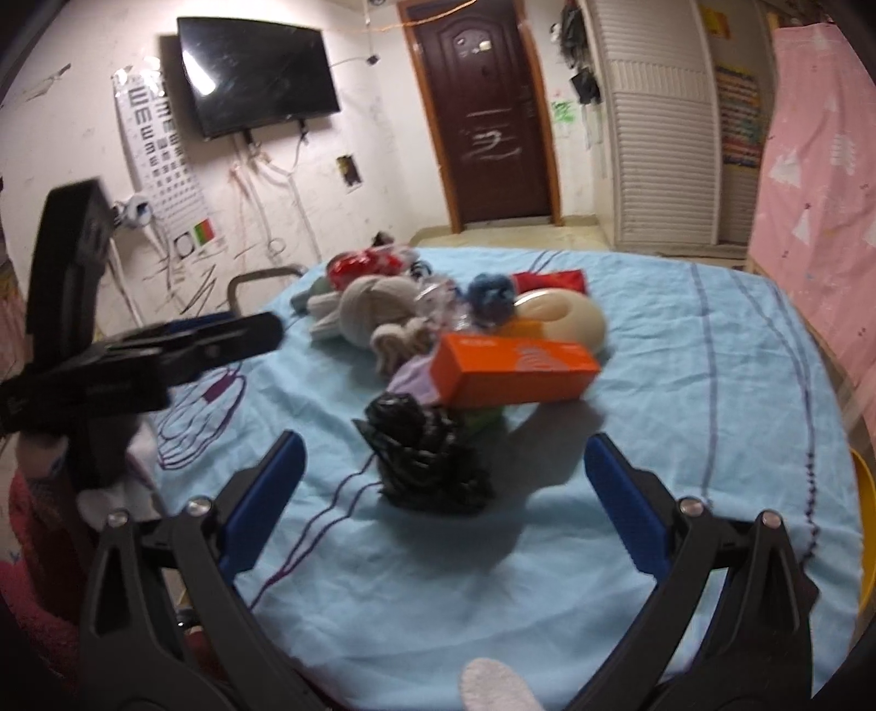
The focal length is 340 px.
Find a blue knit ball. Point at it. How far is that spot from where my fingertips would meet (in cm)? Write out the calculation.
Where the fingertips would meet: at (446, 437), depth ≈ 12.9 cm
Blue knit ball: at (493, 292), depth ≈ 20.0 cm
Ahead = object depth − fingertip depth = 20.0 − 12.9 = 7.1 cm
Right of the fingertips ≈ 2.8 cm
Down from the fingertips ≈ -6.8 cm
Distance = √(ahead² + right² + down²) = √(7.1² + 2.8² + (-6.8)²) = 10.2 cm
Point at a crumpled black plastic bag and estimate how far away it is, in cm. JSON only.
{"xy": [427, 465], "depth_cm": 12.3}
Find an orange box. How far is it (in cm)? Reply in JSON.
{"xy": [514, 366], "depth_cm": 14.7}
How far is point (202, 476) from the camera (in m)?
0.18
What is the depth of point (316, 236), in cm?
147.0
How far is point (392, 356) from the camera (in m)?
0.21
